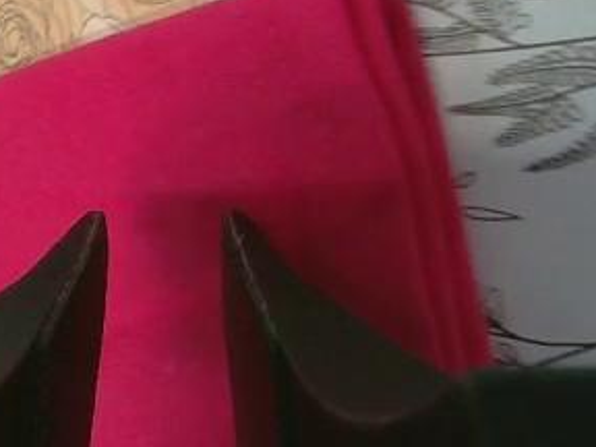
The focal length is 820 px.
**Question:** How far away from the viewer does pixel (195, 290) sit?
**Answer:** ~16.9 cm

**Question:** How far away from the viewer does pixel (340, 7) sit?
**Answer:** ~13.0 cm

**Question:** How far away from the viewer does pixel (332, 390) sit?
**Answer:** ~7.4 cm

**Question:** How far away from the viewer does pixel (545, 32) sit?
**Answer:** ~12.1 cm

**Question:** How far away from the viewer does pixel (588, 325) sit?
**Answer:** ~13.1 cm

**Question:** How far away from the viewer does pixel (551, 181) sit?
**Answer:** ~12.7 cm

